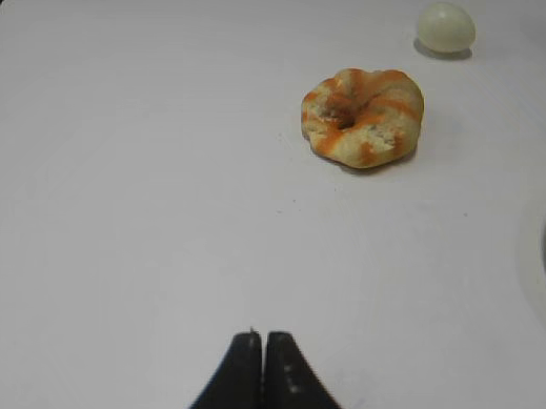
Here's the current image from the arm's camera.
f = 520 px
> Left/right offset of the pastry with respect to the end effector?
Right by 0.086 m
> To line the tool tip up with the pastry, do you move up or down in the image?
Up
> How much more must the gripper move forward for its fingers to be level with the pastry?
Around 0.317 m
